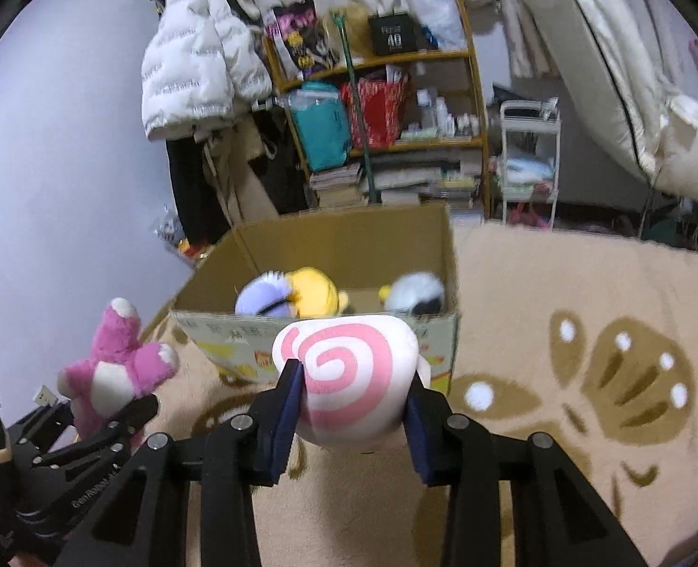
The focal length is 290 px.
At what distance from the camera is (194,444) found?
65 mm

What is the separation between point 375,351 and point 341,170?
101.4cm

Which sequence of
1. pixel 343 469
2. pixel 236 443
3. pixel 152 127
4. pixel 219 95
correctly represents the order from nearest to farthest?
pixel 236 443, pixel 343 469, pixel 152 127, pixel 219 95

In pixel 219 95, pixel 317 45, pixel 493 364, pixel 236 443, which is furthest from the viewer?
pixel 317 45

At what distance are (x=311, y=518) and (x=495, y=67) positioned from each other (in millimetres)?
1384

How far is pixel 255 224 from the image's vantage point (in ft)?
1.040

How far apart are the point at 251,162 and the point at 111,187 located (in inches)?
23.52

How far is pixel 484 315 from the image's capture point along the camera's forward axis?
0.290 metres

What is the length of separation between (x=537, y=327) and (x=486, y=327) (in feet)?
0.192

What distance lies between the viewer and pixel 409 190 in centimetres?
104.3

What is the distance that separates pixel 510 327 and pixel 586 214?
1285 millimetres

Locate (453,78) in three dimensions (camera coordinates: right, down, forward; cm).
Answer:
(41.6, -82.7, 89.1)

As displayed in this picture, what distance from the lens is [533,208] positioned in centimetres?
103.5

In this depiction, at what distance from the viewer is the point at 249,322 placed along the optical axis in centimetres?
19.7

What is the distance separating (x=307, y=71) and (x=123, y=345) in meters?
1.038

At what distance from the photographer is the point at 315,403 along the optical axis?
99 millimetres

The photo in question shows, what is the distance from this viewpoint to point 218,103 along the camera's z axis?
0.667 metres

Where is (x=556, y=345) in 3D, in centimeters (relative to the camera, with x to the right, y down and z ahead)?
(20.9, 6.1, 23.1)

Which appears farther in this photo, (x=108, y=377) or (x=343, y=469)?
(x=343, y=469)

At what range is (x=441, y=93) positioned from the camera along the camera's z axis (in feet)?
3.050

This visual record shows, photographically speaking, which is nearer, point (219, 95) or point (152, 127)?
point (152, 127)

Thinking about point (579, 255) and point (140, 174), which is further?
point (140, 174)

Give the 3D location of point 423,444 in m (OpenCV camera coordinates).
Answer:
(0.020, 0.044, 0.068)
